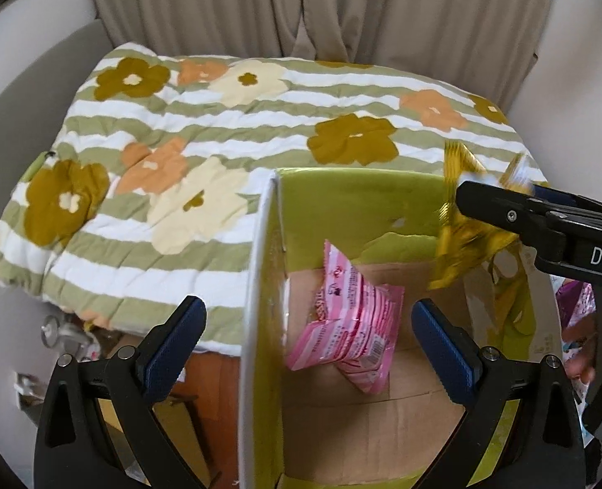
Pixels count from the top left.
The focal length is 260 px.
Depth of the surface at (123, 76) from the viewer? Round it. Write numbers in words.
sixty-one centimetres
distance from camera to the surface at (297, 23)? Round it. Write numbers in words.
seventy-six centimetres
The box at pixel (264, 265) — depth? Round it. Write numbers in words.
sixteen centimetres
Give the range difference of the surface at (171, 284) relative to the surface at (473, 362). Round it. Write numbers in words.
thirty-eight centimetres
Which one is closer up, the surface at (196, 150) or the surface at (360, 387)?
the surface at (360, 387)
How far apart, point to point, are the box at pixel (264, 265) and the surface at (360, 387)? Round it. Write numbers in words.
sixteen centimetres
Say whether the surface at (219, 87) is located less than 40 centimetres from the camera that shot this.
no
